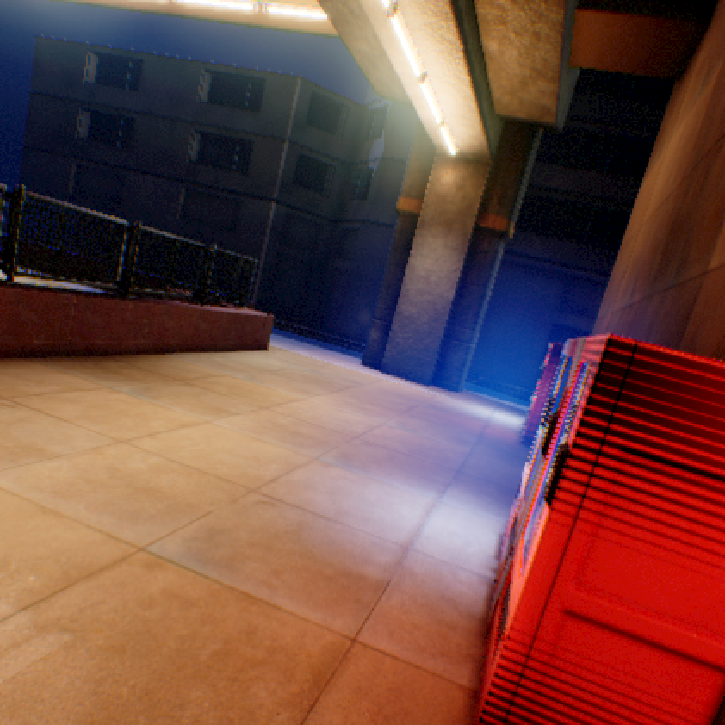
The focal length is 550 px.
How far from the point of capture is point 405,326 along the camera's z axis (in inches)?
625

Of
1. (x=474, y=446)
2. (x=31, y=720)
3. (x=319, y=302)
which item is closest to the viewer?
(x=31, y=720)

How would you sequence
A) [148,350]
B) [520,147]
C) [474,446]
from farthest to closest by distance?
[520,147]
[148,350]
[474,446]

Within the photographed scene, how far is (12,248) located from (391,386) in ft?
28.2

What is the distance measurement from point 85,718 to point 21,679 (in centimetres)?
37

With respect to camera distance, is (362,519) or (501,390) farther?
(501,390)

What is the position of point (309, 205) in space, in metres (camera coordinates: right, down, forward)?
(-2.82, -8.16, 30.22)

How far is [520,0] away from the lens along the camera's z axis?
29.3 ft

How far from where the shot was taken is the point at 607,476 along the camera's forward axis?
2.20 metres

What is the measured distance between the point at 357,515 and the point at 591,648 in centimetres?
296

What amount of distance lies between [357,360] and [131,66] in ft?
80.8

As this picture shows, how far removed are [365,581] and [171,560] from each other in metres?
1.35

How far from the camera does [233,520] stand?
168 inches

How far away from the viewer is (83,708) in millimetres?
2191

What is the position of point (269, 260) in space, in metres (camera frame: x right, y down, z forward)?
(-4.91, -5.23, 29.86)

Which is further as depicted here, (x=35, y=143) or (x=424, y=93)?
(x=35, y=143)

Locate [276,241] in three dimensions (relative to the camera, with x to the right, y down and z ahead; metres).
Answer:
(-4.52, -6.20, 29.82)

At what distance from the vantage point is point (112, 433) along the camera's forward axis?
5.59 metres

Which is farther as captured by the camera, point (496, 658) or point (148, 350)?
point (148, 350)

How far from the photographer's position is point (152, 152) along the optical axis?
31.4 metres

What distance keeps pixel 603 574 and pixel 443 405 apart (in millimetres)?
10793

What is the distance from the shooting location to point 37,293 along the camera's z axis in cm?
766

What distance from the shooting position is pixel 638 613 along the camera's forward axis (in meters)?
2.17
